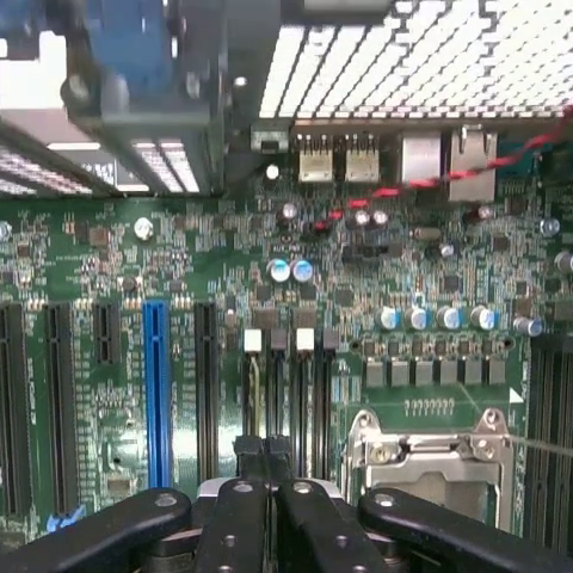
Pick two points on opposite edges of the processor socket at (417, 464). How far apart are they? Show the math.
Real size ≈ 7.6 cm
Endpoints: (343, 459), (513, 471)
Size in pixels = √((513 − 343)² + (471 − 459)²) = 170 px
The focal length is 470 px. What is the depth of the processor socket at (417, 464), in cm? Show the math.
Distance = focal length × real size ÷ size in pixels = 470 × 7.6 ÷ 170 = 21.0 cm
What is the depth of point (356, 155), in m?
0.179
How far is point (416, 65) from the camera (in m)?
0.110
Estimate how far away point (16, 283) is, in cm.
19.5
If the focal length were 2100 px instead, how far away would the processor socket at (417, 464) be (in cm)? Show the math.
Distance = focal length × real size ÷ size in pixels = 2100 × 7.6 ÷ 170 = 93.9 cm
